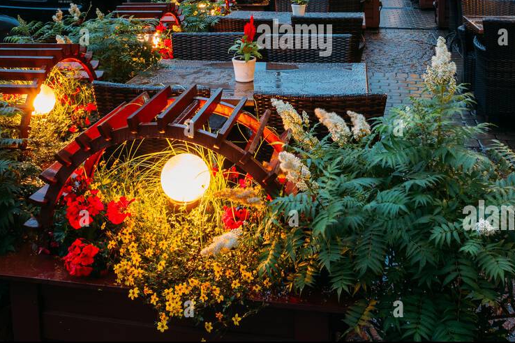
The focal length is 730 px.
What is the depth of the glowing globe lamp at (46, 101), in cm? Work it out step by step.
Opposite edges: (52, 88), (38, 115)
Actual size ≈ 14.8 cm
Size in the image = √((52 - 38)² + (115 - 88)²) = 30 px
Depth = focal length · actual size / size in the image = 730 · 14.8 / 30 = 360.1 cm
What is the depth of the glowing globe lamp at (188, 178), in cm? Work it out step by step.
Opposite edges: (185, 153), (185, 205)
Actual size ≈ 19.2 cm
Size in the image = 205 - 153 = 52 px
Depth = focal length · actual size / size in the image = 730 · 19.2 / 52 = 269.5 cm
